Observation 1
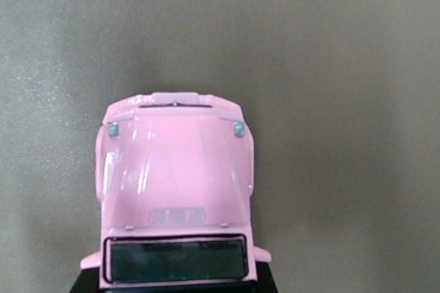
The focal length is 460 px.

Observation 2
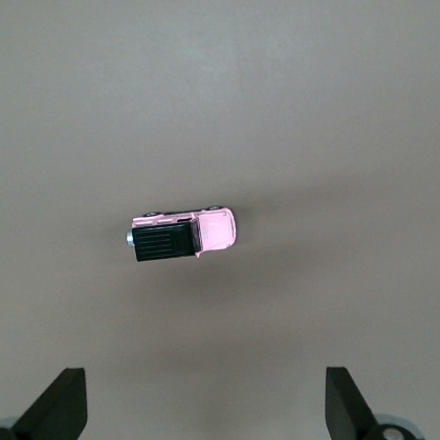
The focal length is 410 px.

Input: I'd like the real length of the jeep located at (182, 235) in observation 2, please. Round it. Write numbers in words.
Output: Thirteen centimetres
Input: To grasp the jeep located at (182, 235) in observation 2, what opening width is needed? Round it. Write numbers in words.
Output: Five centimetres
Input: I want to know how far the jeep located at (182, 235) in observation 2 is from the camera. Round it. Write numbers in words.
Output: Forty-eight centimetres
